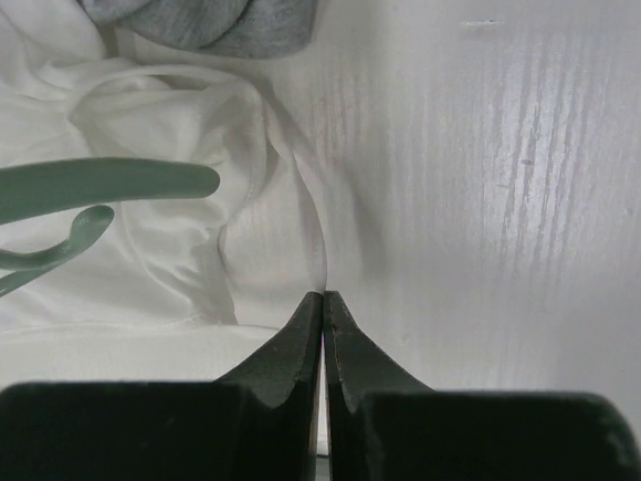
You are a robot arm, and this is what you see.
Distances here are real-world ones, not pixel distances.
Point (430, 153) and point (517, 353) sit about 0.086m from each other.
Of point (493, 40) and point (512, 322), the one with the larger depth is point (512, 322).
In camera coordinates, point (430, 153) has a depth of 0.151m.
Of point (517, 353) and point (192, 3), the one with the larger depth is point (517, 353).
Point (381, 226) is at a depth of 0.163m.
